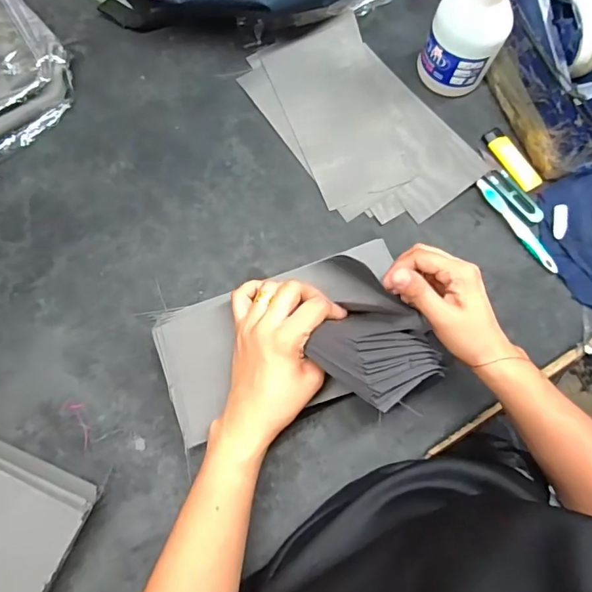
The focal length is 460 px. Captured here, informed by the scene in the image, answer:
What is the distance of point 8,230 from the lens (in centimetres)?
47.2

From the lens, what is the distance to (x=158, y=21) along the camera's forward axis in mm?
528

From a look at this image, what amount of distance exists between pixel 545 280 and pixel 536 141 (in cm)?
15.3

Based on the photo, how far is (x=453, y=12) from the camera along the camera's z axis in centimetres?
44.6

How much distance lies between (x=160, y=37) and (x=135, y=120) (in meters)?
0.122

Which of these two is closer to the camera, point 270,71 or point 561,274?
point 561,274

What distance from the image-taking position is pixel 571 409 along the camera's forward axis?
14.58 inches

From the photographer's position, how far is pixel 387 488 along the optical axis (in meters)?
0.358

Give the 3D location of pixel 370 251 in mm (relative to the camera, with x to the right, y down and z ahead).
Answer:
(74, -46, 453)

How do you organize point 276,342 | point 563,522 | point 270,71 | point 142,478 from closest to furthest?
1. point 563,522
2. point 276,342
3. point 142,478
4. point 270,71

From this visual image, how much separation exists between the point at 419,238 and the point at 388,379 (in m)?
0.207

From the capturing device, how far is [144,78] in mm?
514

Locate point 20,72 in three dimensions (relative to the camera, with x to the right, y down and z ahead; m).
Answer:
(-0.293, -0.238, 0.465)

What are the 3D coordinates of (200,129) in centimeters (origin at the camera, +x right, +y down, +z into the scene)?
(-10.8, -19.0, 50.3)

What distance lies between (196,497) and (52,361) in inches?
8.00

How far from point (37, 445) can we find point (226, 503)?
20.2 cm

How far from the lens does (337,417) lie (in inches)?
17.33

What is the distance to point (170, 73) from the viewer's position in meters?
0.517

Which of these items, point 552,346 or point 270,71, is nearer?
point 552,346

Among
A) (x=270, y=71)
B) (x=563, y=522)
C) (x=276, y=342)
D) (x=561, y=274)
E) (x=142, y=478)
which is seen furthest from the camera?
(x=270, y=71)

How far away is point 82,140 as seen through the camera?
49.7 centimetres

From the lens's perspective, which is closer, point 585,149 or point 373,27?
point 585,149

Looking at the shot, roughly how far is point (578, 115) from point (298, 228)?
0.970ft
